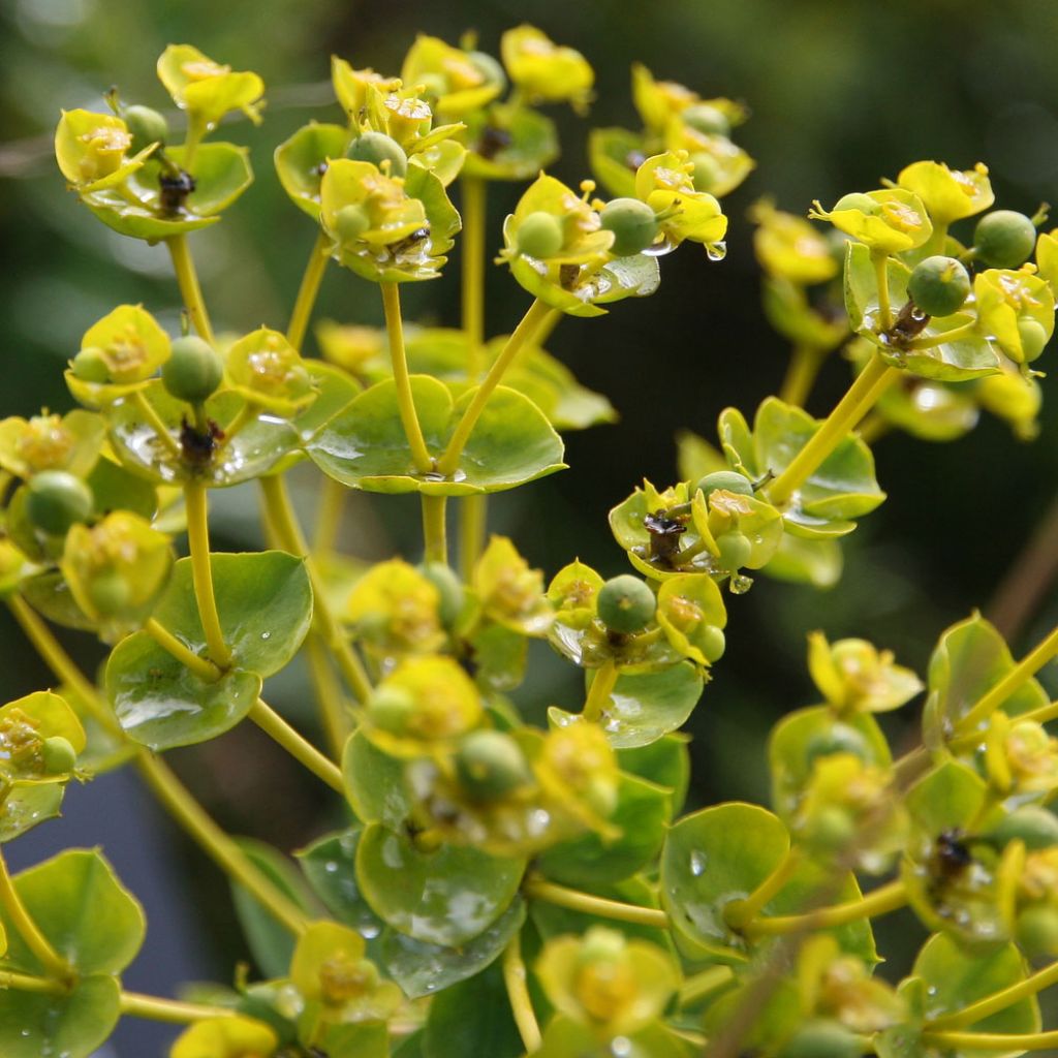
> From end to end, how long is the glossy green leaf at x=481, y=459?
0.017 metres
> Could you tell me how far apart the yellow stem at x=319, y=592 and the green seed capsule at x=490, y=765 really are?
0.044 metres
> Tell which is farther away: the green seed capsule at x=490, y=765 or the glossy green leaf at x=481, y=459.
the glossy green leaf
